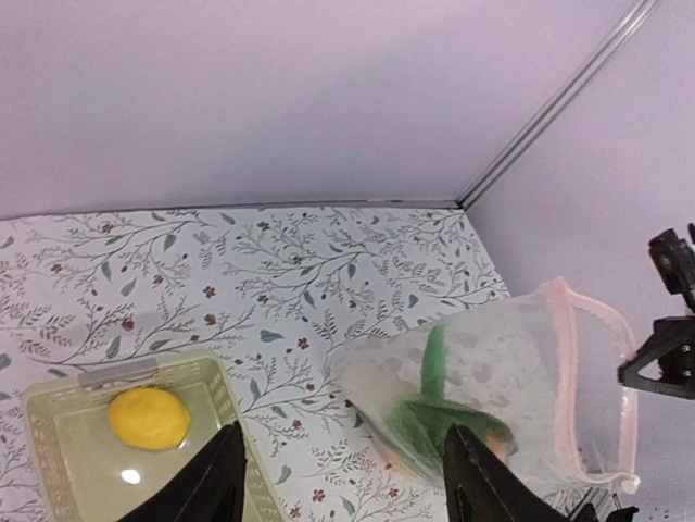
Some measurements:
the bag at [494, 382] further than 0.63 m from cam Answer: No.
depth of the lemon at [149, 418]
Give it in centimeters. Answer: 30.1 cm.
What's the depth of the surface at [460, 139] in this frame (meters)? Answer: 0.666 m.
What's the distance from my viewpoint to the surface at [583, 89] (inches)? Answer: 23.4 in.
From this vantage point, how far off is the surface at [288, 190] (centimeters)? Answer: 60.9 cm.
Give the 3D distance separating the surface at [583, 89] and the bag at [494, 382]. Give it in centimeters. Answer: 66.7 cm.
